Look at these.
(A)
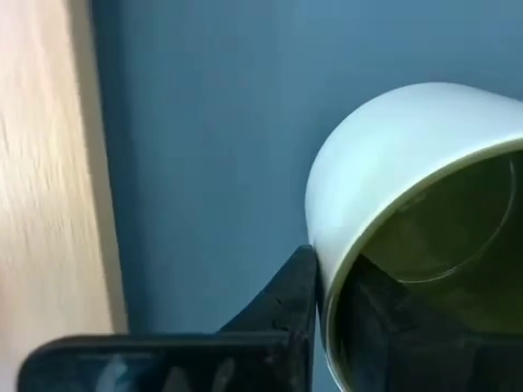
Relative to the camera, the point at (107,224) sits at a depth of 14.4 centimeters.
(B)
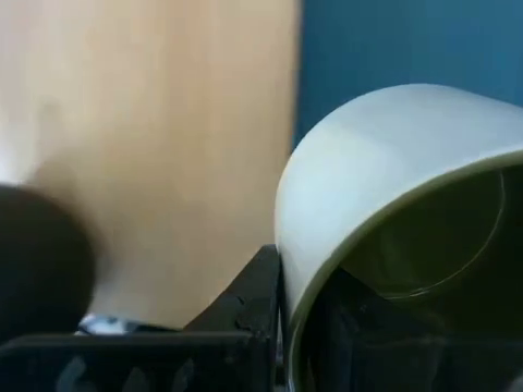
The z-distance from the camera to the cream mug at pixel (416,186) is 6.3 centimeters.
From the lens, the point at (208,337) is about 3.5 centimeters away.
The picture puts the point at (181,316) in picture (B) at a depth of 23.3 centimeters.
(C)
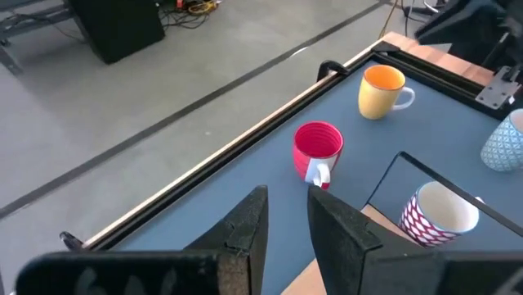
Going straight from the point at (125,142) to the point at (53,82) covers 104.3 centimeters.
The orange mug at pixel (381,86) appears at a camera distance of 59.2 centimeters.
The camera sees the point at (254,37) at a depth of 252.3 centimeters.
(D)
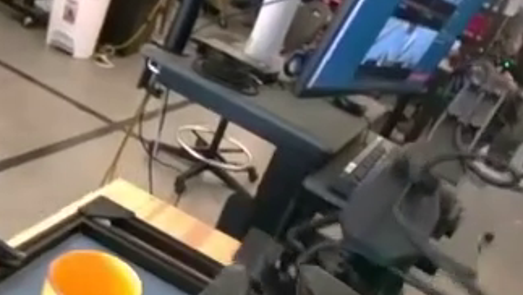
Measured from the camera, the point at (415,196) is 38.2 centimeters away.
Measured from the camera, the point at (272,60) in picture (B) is 16.4 centimeters away.
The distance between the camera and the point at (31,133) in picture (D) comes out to 284.6 centimeters.
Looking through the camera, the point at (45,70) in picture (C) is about 223.5 centimeters away.
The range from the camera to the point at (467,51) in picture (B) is 18.2 centimeters.
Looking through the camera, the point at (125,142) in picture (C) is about 171.3 centimeters away.
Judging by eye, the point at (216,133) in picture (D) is 326.9 centimeters from the camera.
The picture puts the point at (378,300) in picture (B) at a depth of 7.1 centimeters.
